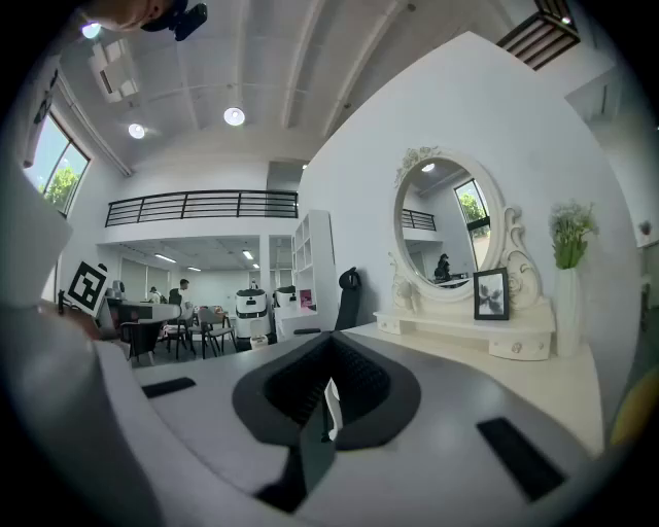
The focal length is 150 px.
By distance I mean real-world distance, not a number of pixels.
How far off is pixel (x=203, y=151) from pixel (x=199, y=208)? About 2.26 meters.
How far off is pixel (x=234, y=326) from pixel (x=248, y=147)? About 5.38 meters.
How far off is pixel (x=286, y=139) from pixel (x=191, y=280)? About 6.03 meters.
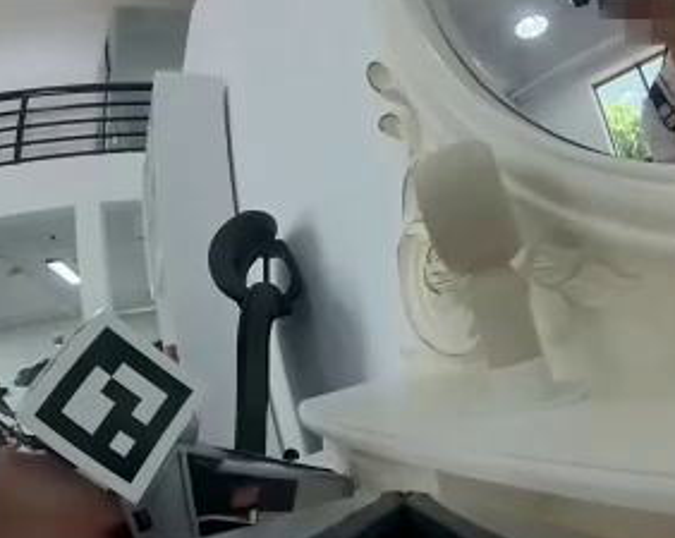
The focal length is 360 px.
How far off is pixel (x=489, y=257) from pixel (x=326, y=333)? About 0.52 meters.
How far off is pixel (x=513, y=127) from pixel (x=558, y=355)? About 0.16 meters.
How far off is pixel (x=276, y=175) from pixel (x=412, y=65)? About 0.58 meters.
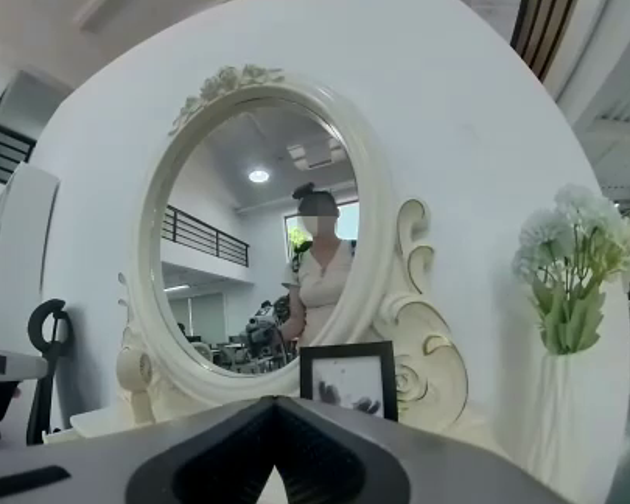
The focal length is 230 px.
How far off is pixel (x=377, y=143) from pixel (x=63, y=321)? About 1.06 meters.
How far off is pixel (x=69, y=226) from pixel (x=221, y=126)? About 0.87 meters.
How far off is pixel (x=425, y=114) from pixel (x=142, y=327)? About 0.67 meters.
